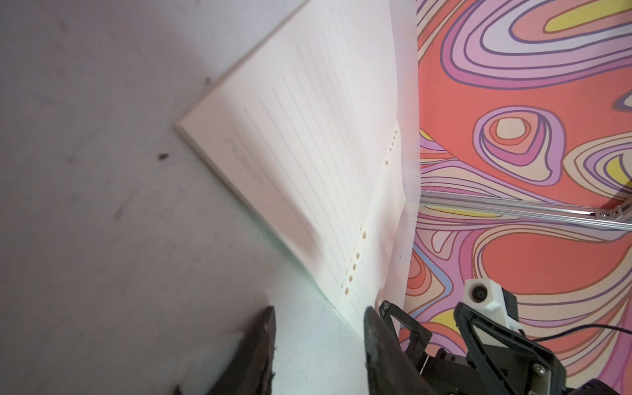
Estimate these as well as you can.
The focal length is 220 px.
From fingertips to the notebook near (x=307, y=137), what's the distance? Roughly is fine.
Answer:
8 cm.
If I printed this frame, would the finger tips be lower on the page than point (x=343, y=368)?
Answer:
No.
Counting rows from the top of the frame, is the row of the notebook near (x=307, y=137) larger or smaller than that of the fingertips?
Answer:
Smaller.
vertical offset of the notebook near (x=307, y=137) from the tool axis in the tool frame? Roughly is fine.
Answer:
6 cm up.
